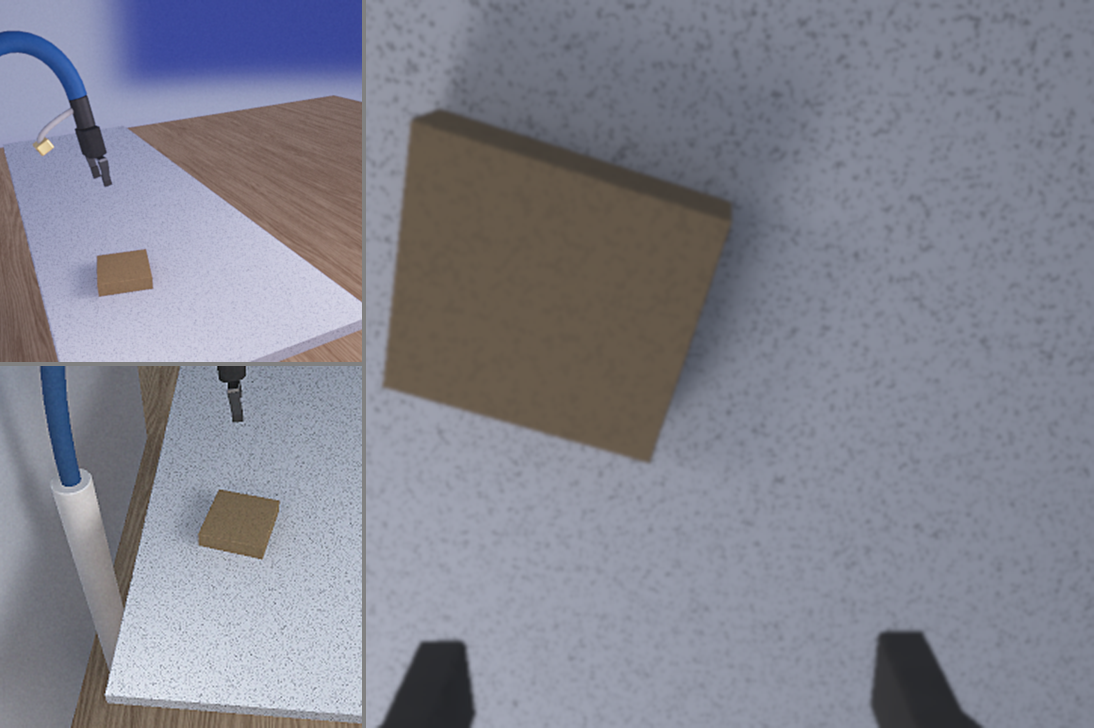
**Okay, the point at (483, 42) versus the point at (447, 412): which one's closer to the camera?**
point at (483, 42)

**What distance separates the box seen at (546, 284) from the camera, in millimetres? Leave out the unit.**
306

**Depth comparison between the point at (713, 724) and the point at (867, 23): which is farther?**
point at (713, 724)

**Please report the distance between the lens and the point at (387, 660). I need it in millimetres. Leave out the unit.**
456

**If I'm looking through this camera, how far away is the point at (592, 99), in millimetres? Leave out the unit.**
305

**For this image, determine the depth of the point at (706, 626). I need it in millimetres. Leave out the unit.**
438

